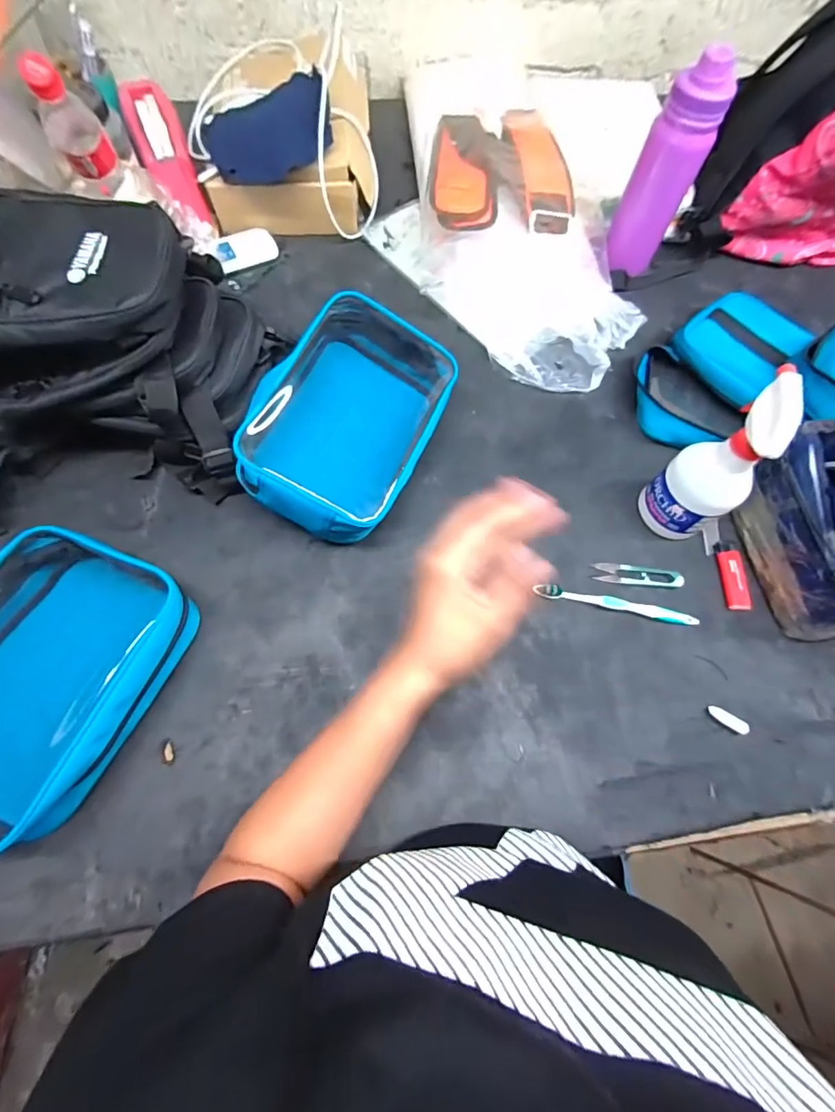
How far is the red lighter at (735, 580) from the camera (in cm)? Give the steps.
Edges: (727, 549), (741, 611)
Physical size across the line of sight ≈ 7.3 cm
Size in the image = √((741 − 727)² + (611 − 549)²) = 64 px
Focal length ≈ 450 px
Distance from the camera = focal length × physical size / size in the image = 450 × 7.3 / 64 = 51.3 cm
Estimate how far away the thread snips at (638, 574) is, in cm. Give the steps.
Edges: (592, 569), (684, 581)
Physical size across the line of sight ≈ 10.6 cm
Size in the image = √((684 − 592)² + (581 − 569)²) = 93 px
Distance from the camera = focal length × physical size / size in the image = 450 × 10.6 / 93 = 51.3 cm
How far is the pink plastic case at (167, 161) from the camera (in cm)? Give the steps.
Edges: (148, 79), (200, 221)
Physical size across the line of sight ≈ 21.1 cm
Size in the image = √((200 − 148)² + (221 − 79)²) = 151 px
Distance from the camera = focal length × physical size / size in the image = 450 × 21.1 / 151 = 62.9 cm
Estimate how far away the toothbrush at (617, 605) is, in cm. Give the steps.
Edges: (535, 588), (699, 622)
Physical size across the line of sight ≈ 18.3 cm
Size in the image = √((699 − 535)² + (622 − 588)²) = 167 px
Distance from the camera = focal length × physical size / size in the image = 450 × 18.3 / 167 = 49.3 cm
